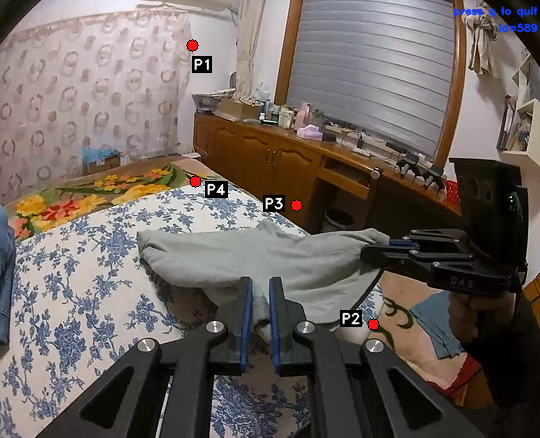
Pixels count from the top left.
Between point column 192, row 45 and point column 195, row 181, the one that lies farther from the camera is point column 192, row 45.
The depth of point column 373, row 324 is 0.3m.
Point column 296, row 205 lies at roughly 1.5m from the camera.
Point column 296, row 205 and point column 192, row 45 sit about 1.8m from each other.
